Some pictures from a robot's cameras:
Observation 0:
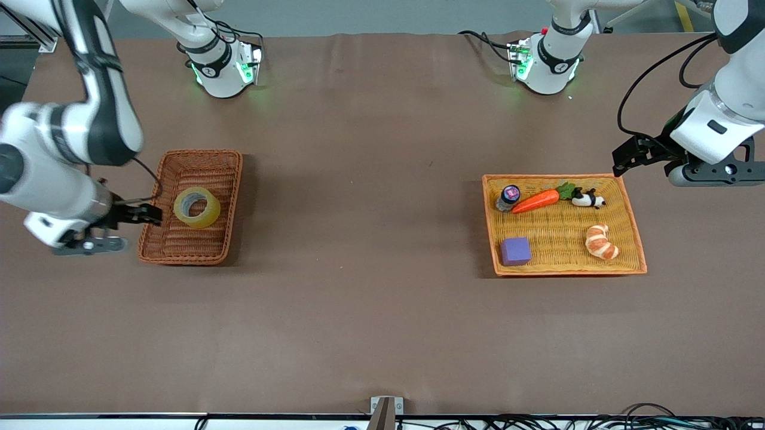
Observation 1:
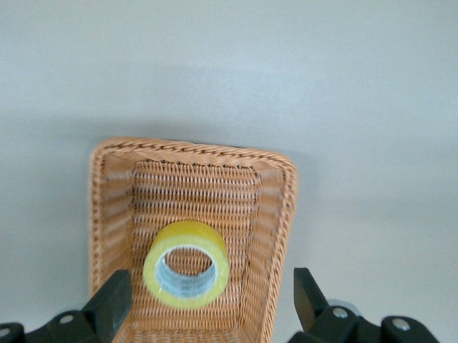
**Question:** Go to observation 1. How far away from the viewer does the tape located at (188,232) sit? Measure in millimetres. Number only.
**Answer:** 363

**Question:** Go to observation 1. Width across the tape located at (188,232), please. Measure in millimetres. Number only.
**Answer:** 110

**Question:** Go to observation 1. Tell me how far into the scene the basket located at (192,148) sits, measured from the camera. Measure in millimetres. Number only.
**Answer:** 318

